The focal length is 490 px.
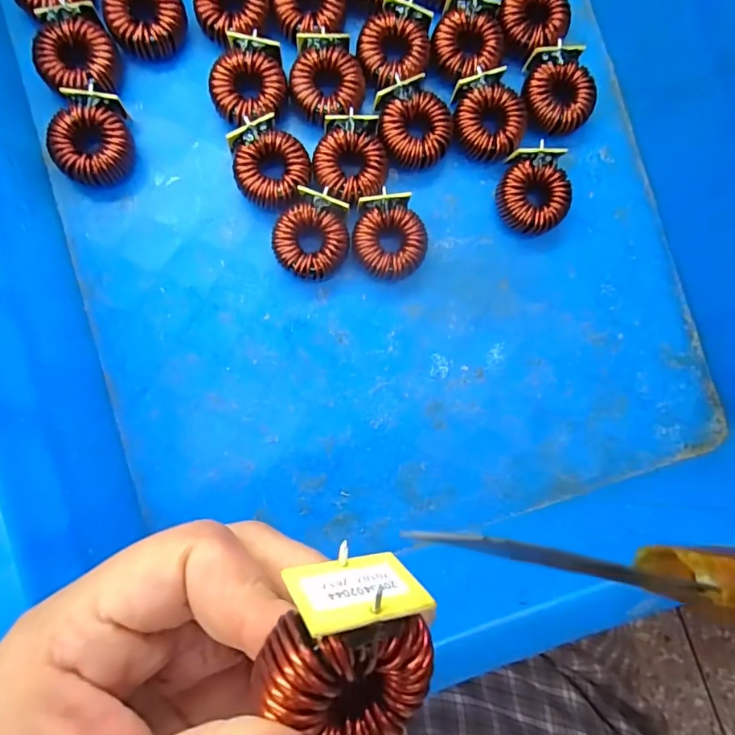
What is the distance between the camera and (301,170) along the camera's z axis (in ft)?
0.783

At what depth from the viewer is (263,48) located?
236 millimetres

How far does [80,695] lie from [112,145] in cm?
22.2

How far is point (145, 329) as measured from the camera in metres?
0.241

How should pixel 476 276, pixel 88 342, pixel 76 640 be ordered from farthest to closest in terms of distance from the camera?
pixel 476 276 > pixel 88 342 > pixel 76 640

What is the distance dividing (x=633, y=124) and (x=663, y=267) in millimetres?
79

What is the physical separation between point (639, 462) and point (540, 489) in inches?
2.19

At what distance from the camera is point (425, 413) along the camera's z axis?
251 millimetres

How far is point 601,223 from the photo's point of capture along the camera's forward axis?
0.263 metres

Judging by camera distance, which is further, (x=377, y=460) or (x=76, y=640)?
(x=377, y=460)

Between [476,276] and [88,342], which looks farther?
[476,276]

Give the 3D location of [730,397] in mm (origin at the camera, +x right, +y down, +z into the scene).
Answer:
(187, 16, 251)

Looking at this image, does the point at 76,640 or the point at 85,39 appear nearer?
the point at 76,640

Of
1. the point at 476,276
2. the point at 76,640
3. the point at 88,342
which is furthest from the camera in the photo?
the point at 476,276

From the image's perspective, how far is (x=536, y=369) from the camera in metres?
0.256

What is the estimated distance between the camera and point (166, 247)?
24.4cm

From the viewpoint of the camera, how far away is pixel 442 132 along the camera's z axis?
0.801 ft

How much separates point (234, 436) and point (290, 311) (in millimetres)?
68

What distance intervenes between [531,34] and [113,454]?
29.2 cm

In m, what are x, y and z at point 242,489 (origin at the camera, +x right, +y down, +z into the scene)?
(-0.062, 0.060, 0.242)

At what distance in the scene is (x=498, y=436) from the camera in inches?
9.95

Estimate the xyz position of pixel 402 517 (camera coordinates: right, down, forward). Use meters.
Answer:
(0.018, 0.075, 0.246)

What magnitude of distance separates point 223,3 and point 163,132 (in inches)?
2.65
